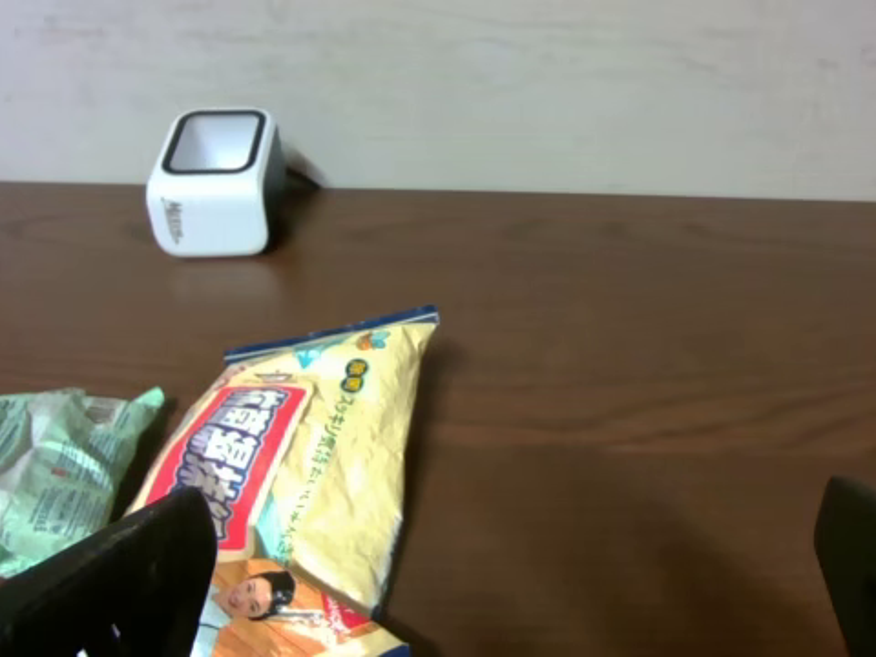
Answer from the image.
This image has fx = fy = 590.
<question>Determine the axial distance between the fingertips and the scanner. Measure in cm. Just the number.</question>
<answer>37</answer>
